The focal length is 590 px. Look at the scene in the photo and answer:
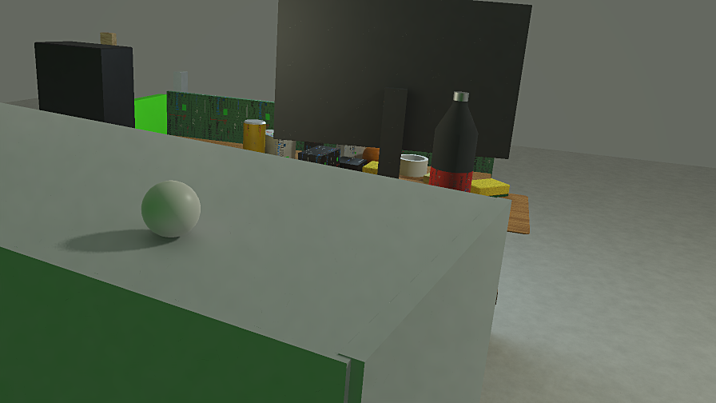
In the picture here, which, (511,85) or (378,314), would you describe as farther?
(511,85)

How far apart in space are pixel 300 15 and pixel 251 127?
0.441 m

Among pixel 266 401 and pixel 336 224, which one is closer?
pixel 266 401

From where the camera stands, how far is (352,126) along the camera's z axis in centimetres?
149.1

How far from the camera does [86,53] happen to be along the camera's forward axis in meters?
2.069

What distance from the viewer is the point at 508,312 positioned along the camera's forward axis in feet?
7.753

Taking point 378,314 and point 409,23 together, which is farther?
point 409,23

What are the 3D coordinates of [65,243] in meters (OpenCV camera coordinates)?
(-0.143, 0.020, 0.290)

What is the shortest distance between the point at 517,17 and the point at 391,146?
0.424 meters

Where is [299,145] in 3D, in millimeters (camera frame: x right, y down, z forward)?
(-213, -204, 2154)

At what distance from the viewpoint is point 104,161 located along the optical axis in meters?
0.442

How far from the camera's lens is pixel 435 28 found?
1.414m

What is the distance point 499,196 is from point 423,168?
0.264 metres

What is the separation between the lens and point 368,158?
1.810 meters

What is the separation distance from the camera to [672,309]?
2.504 meters

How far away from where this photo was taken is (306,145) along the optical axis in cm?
182.0

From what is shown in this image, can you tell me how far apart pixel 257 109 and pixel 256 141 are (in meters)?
0.414
